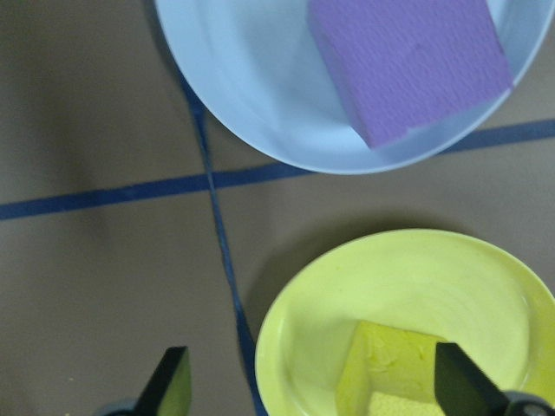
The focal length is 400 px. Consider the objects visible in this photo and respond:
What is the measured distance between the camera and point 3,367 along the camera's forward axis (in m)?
0.30

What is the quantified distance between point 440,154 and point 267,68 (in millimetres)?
117

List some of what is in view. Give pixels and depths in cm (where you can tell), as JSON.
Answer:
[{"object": "pale blue plate", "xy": [260, 95], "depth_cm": 22.9}, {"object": "yellow foam block", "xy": [395, 368]}, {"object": "purple block", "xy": [408, 61]}, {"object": "yellow plate", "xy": [416, 286], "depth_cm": 26.6}]

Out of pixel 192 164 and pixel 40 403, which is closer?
pixel 192 164

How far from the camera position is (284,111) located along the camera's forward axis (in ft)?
0.76

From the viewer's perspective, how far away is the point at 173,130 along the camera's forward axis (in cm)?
25.1

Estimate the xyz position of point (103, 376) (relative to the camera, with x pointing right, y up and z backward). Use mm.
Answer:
(-136, -129, -306)

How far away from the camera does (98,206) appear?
26.2cm

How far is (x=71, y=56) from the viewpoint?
0.767 ft

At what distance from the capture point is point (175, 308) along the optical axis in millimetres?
290

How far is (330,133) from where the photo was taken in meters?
0.23

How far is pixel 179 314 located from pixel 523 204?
0.800 feet

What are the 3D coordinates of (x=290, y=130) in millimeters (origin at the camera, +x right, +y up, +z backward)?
(5, 45, -234)

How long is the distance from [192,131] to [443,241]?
17.0 centimetres

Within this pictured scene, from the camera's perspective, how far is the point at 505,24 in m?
0.21

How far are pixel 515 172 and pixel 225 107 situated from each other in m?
0.18

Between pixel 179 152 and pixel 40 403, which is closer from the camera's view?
pixel 179 152
